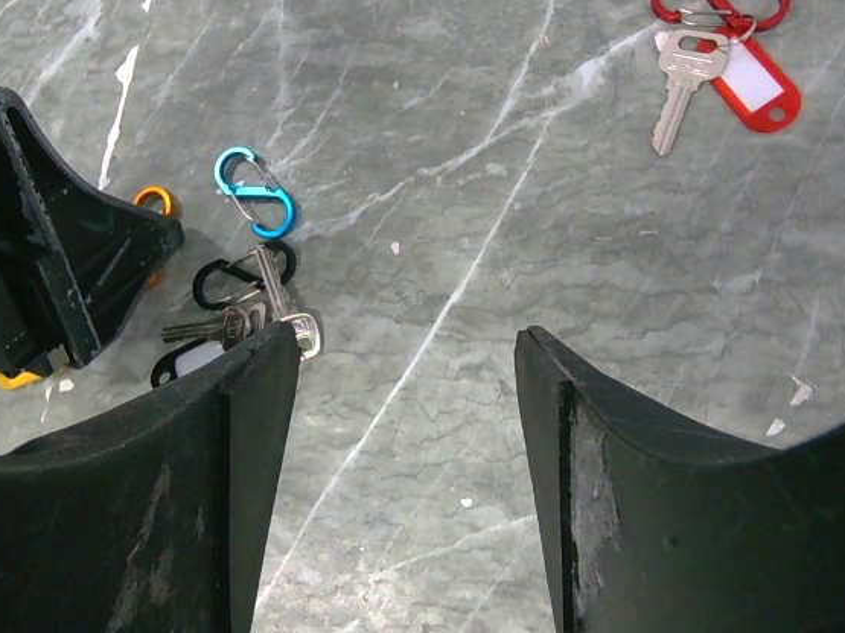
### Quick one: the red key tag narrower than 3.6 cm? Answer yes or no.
Yes

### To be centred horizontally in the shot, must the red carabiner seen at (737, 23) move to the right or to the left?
left

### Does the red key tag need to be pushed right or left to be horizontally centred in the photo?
left

